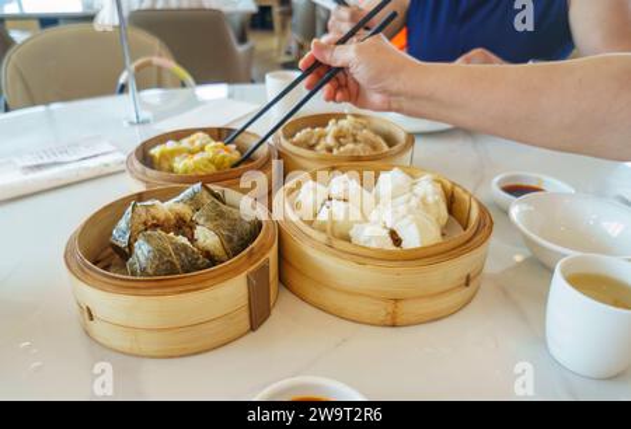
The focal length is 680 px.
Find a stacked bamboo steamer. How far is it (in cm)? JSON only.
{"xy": [383, 268], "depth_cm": 49.9}
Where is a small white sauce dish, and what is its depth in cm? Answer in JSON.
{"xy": [309, 390], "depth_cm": 42.3}
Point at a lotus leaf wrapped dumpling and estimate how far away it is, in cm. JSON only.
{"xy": [164, 255], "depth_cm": 49.1}
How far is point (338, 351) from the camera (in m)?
0.497
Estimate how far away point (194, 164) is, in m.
0.637
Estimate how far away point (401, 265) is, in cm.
50.0
